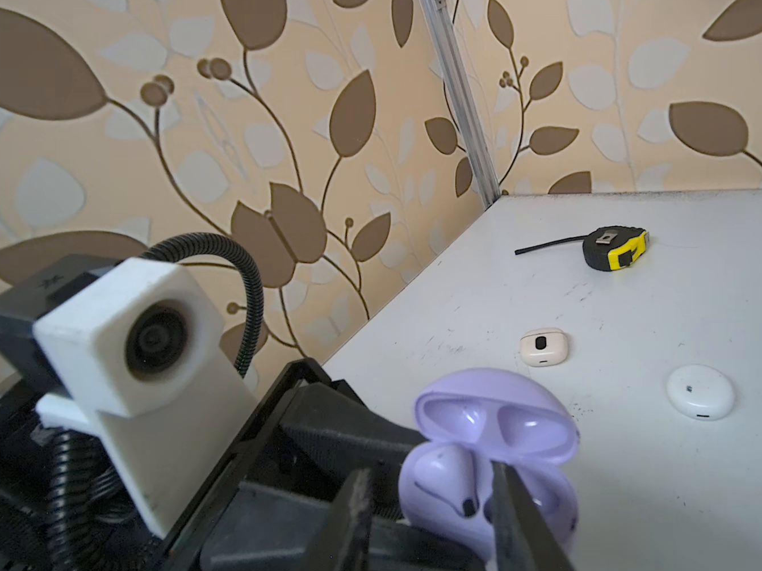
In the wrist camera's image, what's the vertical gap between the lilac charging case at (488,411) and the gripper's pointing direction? 0.008 m up
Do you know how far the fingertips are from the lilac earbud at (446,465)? about 0.010 m
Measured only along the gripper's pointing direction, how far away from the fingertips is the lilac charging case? about 0.018 m
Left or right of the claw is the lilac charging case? right
